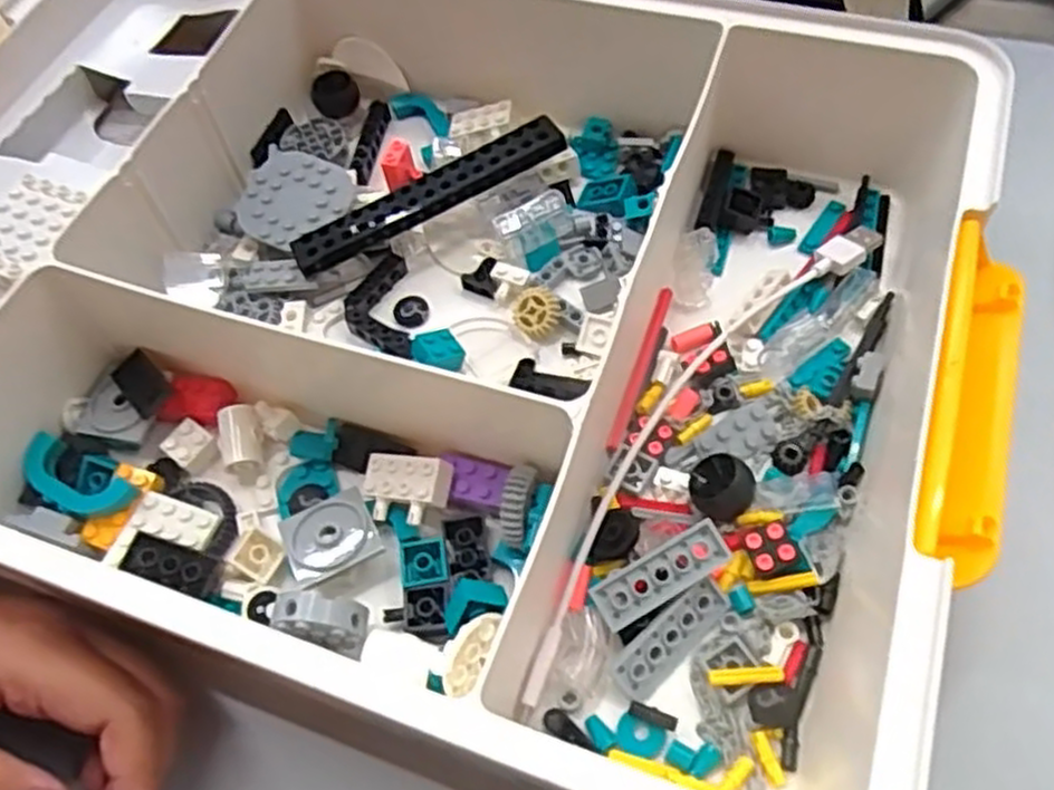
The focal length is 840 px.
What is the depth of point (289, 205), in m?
0.37
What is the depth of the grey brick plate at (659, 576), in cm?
28.0
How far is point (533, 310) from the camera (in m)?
0.35
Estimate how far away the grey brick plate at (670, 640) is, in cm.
28.0
